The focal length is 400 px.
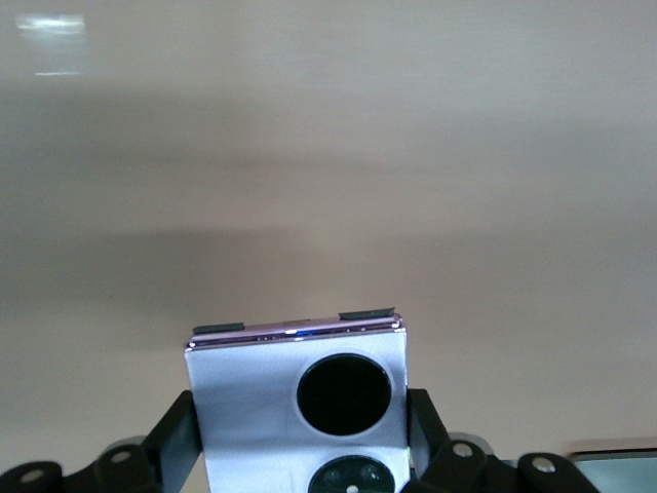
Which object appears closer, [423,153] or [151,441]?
[151,441]

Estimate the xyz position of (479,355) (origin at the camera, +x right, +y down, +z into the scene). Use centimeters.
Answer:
(13.1, 9.2, 34.9)

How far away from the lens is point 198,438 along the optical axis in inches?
5.72

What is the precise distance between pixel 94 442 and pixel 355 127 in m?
0.329

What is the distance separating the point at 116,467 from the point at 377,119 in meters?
0.228

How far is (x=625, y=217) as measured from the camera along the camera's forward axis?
31.4 centimetres

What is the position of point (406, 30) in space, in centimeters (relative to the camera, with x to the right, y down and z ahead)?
(4.5, -13.4, 24.0)

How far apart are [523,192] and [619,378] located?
23.6 centimetres

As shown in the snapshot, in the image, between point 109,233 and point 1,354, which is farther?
point 1,354

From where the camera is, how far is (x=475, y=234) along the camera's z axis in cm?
30.2

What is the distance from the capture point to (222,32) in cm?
22.8

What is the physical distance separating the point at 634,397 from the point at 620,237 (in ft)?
0.628

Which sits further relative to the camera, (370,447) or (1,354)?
(1,354)

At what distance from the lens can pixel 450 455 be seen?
0.105 m

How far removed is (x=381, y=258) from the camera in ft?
0.980

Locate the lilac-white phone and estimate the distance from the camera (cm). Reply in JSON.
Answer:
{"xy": [299, 405], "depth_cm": 13.6}

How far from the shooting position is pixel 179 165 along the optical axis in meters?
0.253

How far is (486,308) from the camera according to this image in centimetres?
33.0
